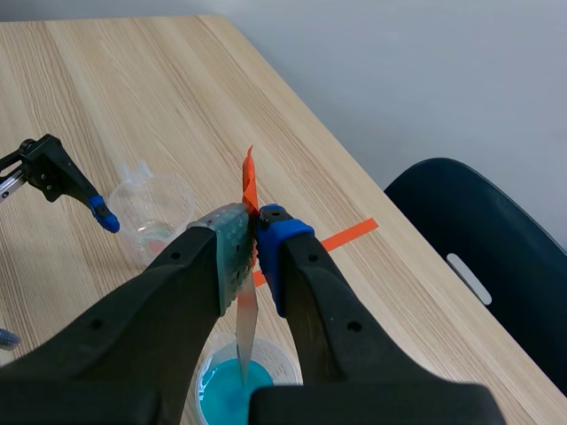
From the lens, the spot at x=499, y=155 is about 46.0 in away.
Measured from the camera, the spot at x=353, y=150 is 46.4 in away.
Judging by eye, the spot at x=192, y=73 is 27.2 in from the camera.
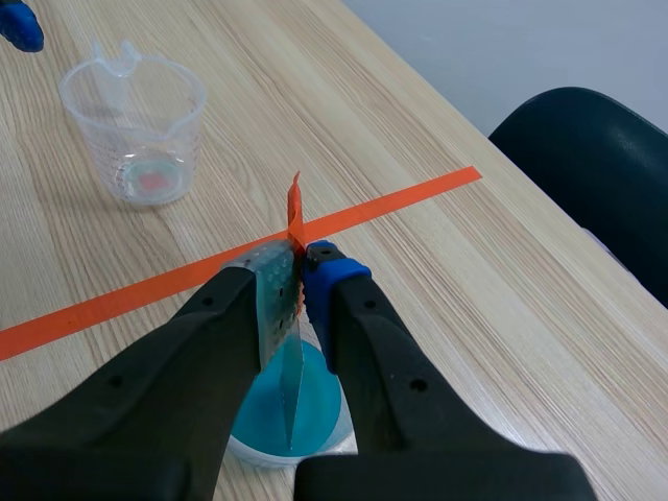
From the lens, the spot at x=371, y=327 is about 3.2 in away.
Measured from the camera, the spot at x=611, y=213 is 19.7 in away.
Judging by eye, the spot at x=233, y=64 is 18.9 in from the camera.
